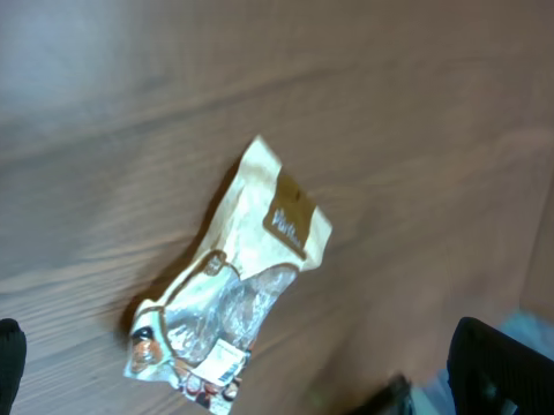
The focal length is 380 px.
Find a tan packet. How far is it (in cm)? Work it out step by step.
Position in the image: (194, 327)
Edge pixels: (169, 382), (292, 181)
Size in pixels = √((292 − 169)² + (382 − 181)²) = 236 px
Actual size ≈ 21.2 cm
Distance = focal length × actual size / size in pixels = 380 × 21.2 / 236 = 34.1 cm
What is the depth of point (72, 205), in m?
0.264
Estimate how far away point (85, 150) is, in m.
0.258
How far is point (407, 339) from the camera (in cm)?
58.3
